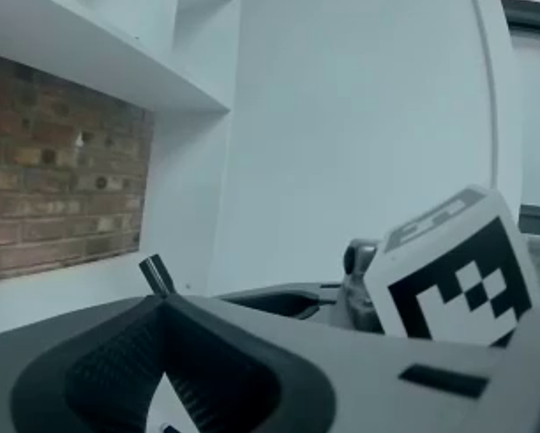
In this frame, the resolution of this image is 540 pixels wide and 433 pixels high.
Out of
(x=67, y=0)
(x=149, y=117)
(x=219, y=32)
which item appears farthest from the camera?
(x=149, y=117)

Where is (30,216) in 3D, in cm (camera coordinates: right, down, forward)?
(-49.4, 2.4, 41.6)

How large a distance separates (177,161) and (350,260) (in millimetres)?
598

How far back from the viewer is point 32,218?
42.0 cm

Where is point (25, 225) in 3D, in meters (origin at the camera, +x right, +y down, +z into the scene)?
(-0.499, 0.045, 0.406)

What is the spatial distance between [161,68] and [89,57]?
0.12 m

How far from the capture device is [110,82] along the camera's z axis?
41.0 centimetres

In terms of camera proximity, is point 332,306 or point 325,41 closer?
point 332,306

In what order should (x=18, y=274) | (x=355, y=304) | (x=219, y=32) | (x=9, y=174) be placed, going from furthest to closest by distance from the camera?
(x=219, y=32), (x=18, y=274), (x=9, y=174), (x=355, y=304)

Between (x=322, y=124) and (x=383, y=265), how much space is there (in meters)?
0.55

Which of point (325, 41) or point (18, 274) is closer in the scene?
point (18, 274)

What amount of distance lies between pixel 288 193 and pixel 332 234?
0.13 metres

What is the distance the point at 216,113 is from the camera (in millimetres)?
630

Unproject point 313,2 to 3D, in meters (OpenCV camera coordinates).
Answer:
(0.164, -0.552, 0.616)

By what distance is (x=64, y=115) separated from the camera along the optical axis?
44.0 centimetres

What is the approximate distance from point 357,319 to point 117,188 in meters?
0.71

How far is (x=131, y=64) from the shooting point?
0.33 metres

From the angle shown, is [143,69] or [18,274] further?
[18,274]

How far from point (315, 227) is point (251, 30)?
52.2cm

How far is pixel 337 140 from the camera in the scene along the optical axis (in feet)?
2.02

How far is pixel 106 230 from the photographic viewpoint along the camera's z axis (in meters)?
0.66

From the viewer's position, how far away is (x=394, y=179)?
65.3 centimetres

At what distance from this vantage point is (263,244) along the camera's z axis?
2.161 feet
